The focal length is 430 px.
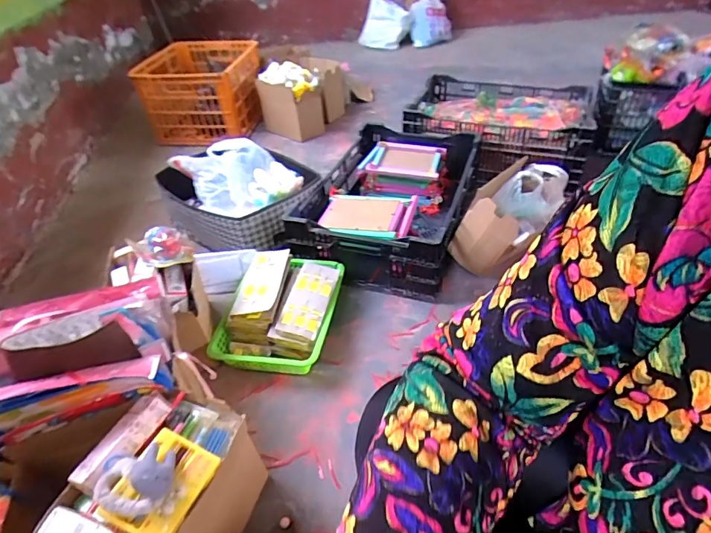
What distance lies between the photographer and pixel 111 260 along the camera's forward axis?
985mm

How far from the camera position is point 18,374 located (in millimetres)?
601

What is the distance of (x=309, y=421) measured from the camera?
2.862 feet

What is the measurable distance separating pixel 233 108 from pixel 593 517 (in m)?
2.046

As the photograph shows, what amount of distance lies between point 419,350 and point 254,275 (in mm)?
743

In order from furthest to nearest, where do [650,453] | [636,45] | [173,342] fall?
[636,45], [173,342], [650,453]

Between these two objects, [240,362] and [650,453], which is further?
[240,362]

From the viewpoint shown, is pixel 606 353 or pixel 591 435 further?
pixel 591 435

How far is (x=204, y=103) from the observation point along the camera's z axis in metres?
1.958

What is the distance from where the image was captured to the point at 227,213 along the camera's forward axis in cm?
130.5

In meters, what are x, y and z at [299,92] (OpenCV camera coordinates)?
(-0.229, -0.723, 1.824)

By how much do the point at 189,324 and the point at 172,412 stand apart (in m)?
0.289

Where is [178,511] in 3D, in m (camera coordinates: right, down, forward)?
(-0.211, 0.294, 0.534)

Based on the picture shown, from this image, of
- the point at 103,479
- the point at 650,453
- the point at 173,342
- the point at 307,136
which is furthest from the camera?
the point at 307,136

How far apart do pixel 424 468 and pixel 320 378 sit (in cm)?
71.3

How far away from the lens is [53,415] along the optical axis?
24.47 inches

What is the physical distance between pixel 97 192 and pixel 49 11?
2.601ft

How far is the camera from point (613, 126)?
60.49 inches

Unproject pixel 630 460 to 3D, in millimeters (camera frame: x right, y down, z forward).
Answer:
(138, 97, 210)

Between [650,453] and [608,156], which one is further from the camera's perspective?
[608,156]

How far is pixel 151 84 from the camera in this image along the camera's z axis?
1935 mm

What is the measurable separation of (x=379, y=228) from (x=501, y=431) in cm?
83.2

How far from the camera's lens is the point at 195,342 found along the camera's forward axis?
0.919 metres
